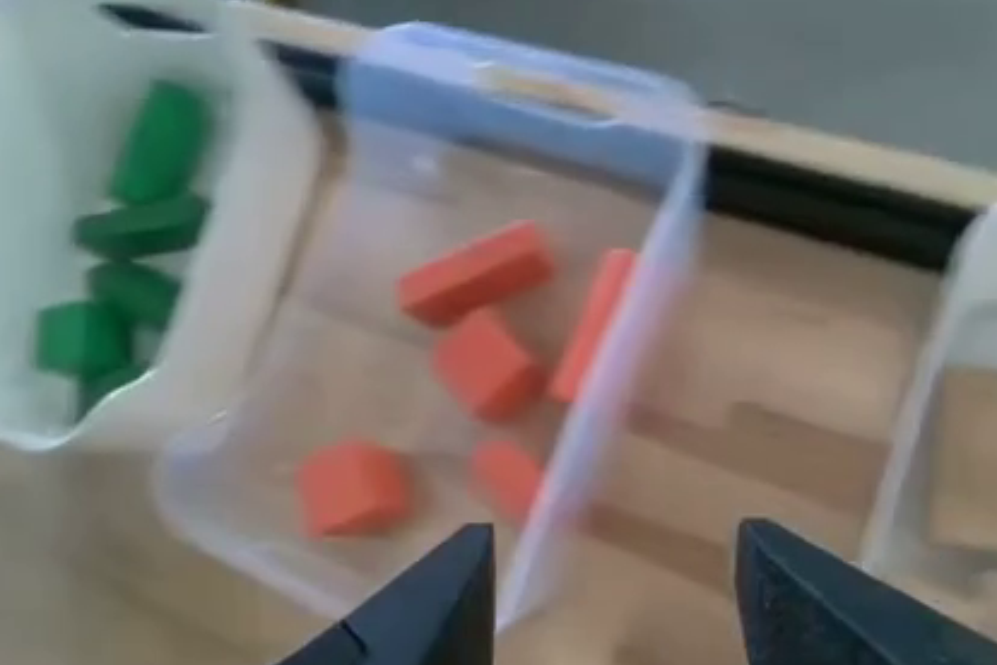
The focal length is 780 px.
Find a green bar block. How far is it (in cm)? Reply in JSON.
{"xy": [157, 160], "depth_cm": 38.9}
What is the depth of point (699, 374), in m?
0.31
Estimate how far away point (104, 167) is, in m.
0.42
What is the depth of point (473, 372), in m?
0.31
